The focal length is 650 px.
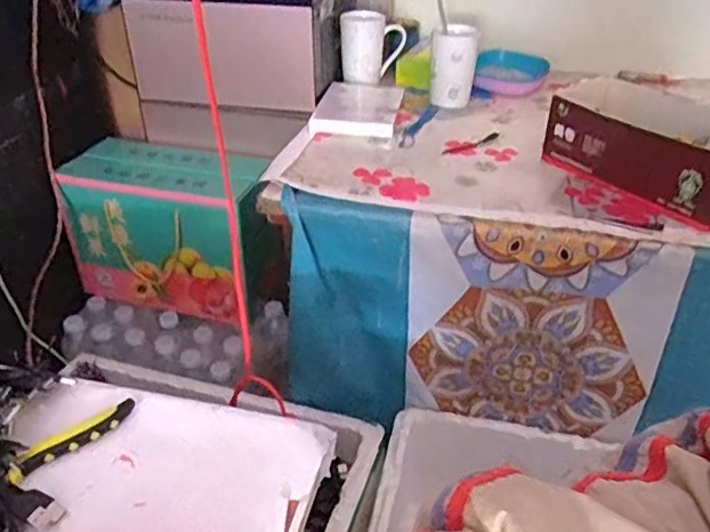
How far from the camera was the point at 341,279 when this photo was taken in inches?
34.04

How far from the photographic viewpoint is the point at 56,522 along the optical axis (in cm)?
46.6

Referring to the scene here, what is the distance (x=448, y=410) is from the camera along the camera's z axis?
3.104 feet

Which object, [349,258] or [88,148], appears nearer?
[349,258]

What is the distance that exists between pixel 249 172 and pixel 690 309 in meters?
0.652

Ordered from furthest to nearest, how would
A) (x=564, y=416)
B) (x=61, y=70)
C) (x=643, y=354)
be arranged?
(x=61, y=70) > (x=564, y=416) > (x=643, y=354)

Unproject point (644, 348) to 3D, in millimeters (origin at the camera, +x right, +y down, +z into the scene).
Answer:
(359, 103, 809)

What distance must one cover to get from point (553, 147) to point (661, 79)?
17.71 inches

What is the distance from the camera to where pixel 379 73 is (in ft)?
3.692

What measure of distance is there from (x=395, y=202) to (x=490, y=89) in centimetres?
39.7

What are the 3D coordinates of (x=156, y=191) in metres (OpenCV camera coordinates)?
(-0.300, -0.113, 0.989)

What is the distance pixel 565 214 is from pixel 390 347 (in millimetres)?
300

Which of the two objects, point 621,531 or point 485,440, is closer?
point 621,531

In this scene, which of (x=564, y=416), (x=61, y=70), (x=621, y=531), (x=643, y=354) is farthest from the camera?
(x=61, y=70)

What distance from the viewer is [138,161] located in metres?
1.058

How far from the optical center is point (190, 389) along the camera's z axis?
964 millimetres

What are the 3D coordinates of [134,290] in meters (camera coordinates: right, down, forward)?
(-0.372, 0.041, 1.098)

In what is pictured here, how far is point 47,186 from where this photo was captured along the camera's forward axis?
102.4 cm

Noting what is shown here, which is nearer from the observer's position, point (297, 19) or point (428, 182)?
point (428, 182)

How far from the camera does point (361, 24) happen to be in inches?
42.92

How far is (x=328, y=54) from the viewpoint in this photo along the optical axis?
1035mm

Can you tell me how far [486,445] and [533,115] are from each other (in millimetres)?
510

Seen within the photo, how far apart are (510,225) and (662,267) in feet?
0.575
